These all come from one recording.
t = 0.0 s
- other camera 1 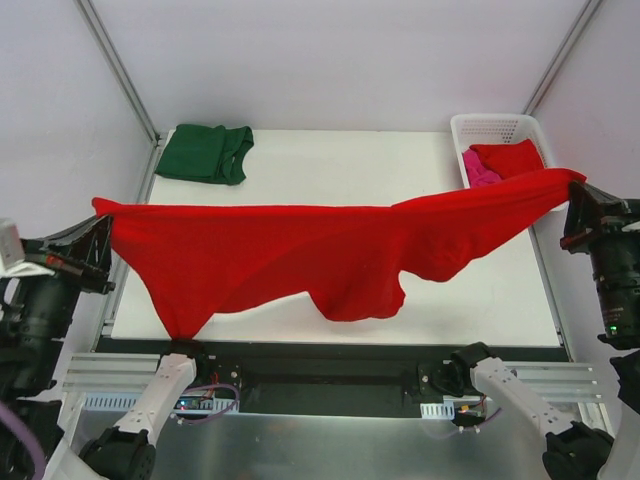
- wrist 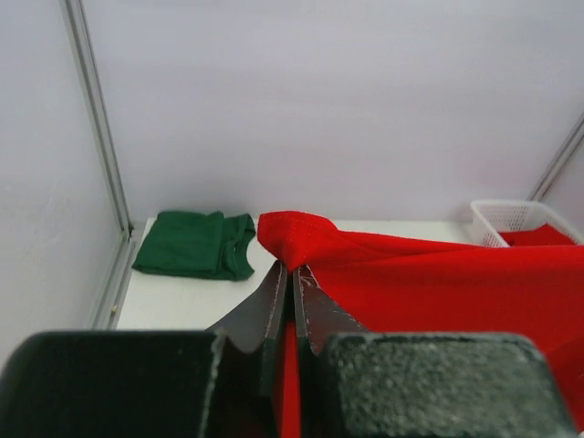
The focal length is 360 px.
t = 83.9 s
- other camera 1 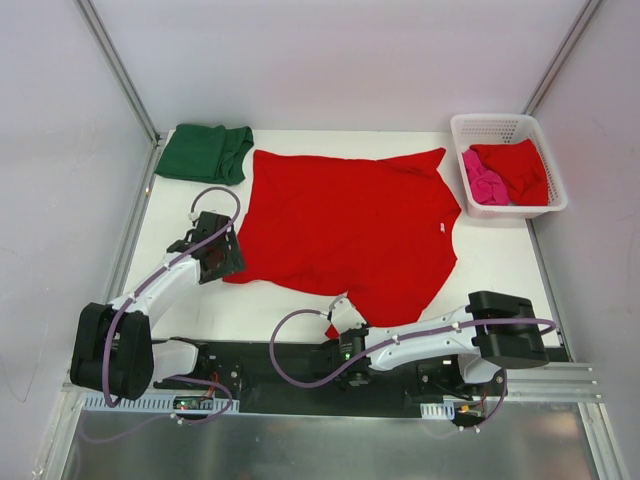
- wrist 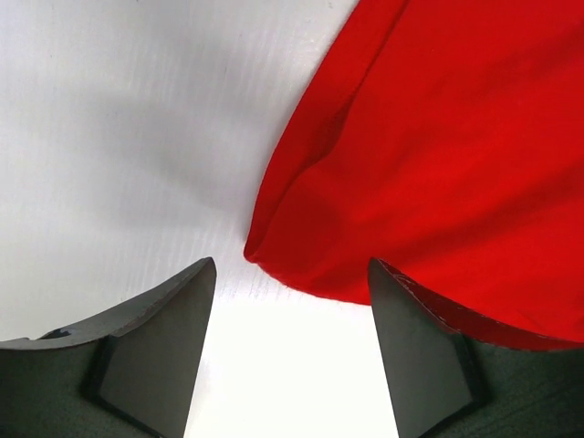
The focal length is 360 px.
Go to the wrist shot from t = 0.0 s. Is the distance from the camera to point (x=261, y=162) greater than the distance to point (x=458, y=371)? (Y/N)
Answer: Y
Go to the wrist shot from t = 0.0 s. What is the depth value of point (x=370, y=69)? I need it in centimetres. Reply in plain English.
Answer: The camera sees point (x=370, y=69) at a depth of 82.6 cm.
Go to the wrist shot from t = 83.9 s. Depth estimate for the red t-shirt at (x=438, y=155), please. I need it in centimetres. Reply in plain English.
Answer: The red t-shirt at (x=438, y=155) has a depth from the camera of 16.2 cm.
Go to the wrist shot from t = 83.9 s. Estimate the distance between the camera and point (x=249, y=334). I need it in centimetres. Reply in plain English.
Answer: Along the camera's viewing axis, point (x=249, y=334) is 19.7 cm out.
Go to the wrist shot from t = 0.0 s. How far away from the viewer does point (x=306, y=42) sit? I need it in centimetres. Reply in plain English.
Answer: The distance between the camera and point (x=306, y=42) comes out to 77.6 cm.
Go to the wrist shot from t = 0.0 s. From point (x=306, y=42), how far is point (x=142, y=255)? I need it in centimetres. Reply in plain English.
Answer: A straight line from point (x=306, y=42) to point (x=142, y=255) would be 63.4 cm long.
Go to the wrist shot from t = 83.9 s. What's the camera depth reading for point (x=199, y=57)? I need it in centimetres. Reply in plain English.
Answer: The range from the camera to point (x=199, y=57) is 14.2 cm.
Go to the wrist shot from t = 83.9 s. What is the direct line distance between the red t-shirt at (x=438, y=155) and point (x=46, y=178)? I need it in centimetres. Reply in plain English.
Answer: Straight-line distance, the red t-shirt at (x=438, y=155) to point (x=46, y=178): 17.6 cm.
